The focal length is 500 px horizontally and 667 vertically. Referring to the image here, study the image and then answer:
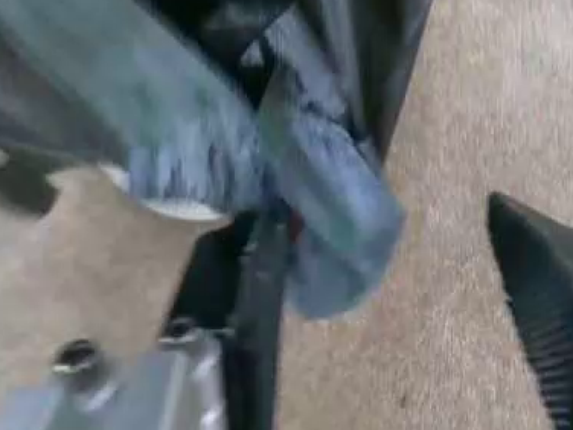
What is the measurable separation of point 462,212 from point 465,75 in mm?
96

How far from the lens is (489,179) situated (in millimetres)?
386

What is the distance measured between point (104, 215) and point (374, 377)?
221 millimetres

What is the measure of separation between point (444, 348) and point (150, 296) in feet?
0.70

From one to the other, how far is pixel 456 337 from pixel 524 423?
0.206 ft

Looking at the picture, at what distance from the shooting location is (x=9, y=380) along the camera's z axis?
14.01 inches

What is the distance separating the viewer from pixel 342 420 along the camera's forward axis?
336 mm

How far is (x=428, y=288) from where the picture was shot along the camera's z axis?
1.185 ft

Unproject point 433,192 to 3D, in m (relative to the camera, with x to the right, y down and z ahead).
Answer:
(0.116, -0.013, 0.384)

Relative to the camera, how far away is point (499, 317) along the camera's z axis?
35.3 centimetres

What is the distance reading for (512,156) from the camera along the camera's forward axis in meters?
0.39

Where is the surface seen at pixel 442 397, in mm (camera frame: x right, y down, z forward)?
(109, 95, 338)

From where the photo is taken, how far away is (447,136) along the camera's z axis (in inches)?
15.66

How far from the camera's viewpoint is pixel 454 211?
37.9 centimetres

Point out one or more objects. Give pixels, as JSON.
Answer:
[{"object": "bag", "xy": [320, 217]}]
